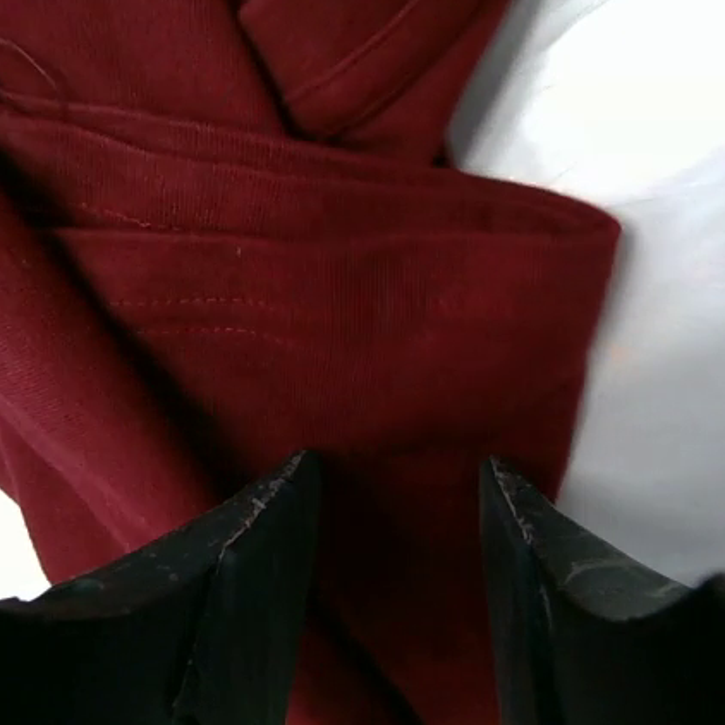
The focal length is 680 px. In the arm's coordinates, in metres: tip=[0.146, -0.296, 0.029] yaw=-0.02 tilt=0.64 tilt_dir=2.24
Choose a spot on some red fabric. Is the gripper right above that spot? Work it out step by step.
Red fabric: pixel (182, 251)
Spot straight below the gripper: (395, 470)
Offset right in the image: about -0.034 m
Offset up in the image: about 0.049 m
Image right, in the arm's axes = (cos(yaw), sin(yaw)) = (cos(-0.02), sin(-0.02)) = (1.000, -0.020)
Image up, in the arm's axes = (-sin(yaw), cos(yaw)) = (0.020, 1.000)
Move = offset right * image right + offset up * image up = -0.034 * (1.000, -0.020) + 0.049 * (0.020, 1.000) = (-0.033, 0.050) m
Goal = tip + move = (0.146, -0.296) + (-0.033, 0.050) = (0.113, -0.246) m
Distance to move = sqrt((-0.033)^2 + 0.050^2) = 0.060 m
Lined up (within 0.02 m)? 0.060 >= 0.02, so no
